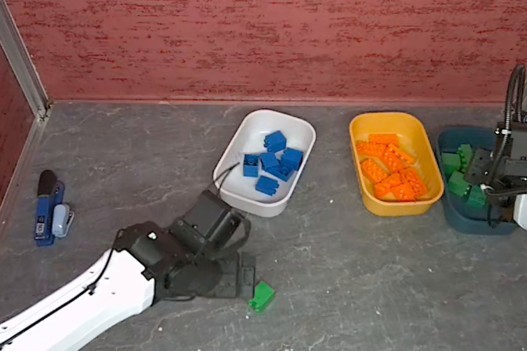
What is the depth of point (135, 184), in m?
1.088
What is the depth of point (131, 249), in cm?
55.6
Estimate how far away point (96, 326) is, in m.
0.503
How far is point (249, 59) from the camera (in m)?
1.169
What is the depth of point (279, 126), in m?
1.134
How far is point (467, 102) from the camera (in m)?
1.277
